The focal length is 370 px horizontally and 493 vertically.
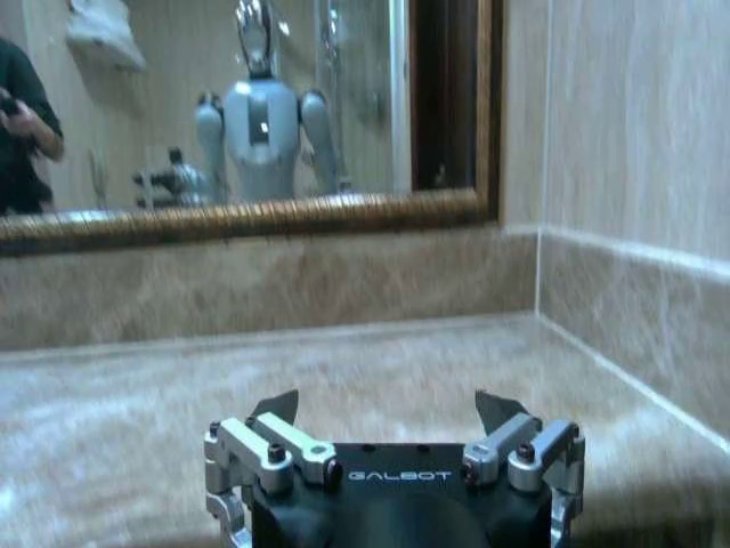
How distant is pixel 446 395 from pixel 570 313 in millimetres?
274

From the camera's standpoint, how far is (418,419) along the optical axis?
42.4 centimetres

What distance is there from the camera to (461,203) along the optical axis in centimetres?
66.4

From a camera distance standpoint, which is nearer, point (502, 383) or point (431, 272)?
point (502, 383)

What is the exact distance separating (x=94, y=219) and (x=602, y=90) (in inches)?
32.14

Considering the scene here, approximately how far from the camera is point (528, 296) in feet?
2.30

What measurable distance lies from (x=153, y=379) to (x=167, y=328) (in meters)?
0.14

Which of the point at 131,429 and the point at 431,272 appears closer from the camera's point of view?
the point at 131,429

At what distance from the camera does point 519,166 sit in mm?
687

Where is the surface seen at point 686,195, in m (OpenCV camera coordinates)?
(0.357, -0.073, 0.413)

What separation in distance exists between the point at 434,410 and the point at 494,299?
0.31m

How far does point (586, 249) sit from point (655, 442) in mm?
249

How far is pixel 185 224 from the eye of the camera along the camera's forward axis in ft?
2.06

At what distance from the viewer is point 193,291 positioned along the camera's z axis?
654 mm

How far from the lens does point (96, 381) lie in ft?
1.77

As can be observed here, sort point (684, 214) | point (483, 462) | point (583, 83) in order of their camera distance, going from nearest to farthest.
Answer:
point (483, 462) < point (684, 214) < point (583, 83)

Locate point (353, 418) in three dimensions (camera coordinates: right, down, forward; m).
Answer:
(-0.018, 0.119, 0.432)

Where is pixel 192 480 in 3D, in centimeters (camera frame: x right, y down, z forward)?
(-16.9, 14.2, 35.3)

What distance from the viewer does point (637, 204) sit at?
479 millimetres

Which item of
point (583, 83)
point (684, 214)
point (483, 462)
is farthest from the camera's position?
point (583, 83)

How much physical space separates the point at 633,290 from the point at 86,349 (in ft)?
2.83

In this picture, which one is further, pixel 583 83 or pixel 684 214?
pixel 583 83

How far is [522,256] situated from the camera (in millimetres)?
690
